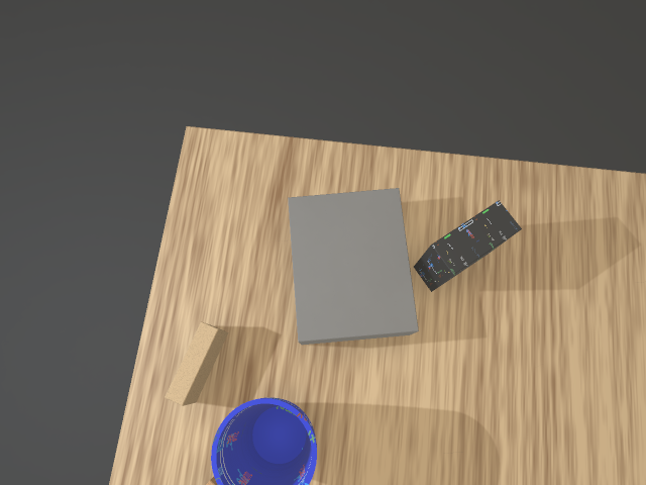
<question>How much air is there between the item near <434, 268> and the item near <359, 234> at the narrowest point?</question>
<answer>1.7 cm</answer>
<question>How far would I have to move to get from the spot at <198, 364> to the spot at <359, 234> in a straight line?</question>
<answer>24.1 cm</answer>
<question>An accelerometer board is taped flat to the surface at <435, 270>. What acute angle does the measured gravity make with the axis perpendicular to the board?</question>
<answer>90 deg</answer>
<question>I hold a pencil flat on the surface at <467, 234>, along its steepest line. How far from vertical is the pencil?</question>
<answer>90 deg</answer>
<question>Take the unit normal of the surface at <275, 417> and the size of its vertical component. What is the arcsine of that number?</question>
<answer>90 deg</answer>
